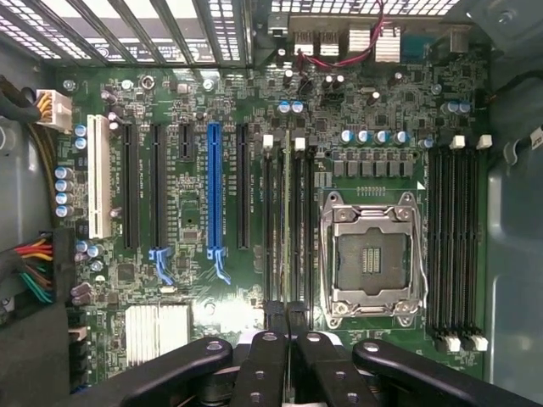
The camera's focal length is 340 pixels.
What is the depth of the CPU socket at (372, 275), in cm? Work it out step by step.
Real size ~ 8.3 cm
Opposite edges: (370, 205), (374, 316)
Size in pixels = sqrt((374 - 370)**2 + (316 - 205)**2) = 111 px
Depth = focal length * real size / size in pixels = 340 * 8.3 / 111 = 25.4 cm
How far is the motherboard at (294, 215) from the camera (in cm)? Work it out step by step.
Real size ~ 31.7 cm
Opposite edges: (60, 219), (484, 213)
Size in pixels = sqrt((484 - 60)**2 + (219 - 213)**2) = 424 px
Depth = focal length * real size / size in pixels = 340 * 31.7 / 424 = 25.4 cm
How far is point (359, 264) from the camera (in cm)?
24.9
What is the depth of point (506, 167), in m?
0.238
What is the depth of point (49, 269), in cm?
22.1
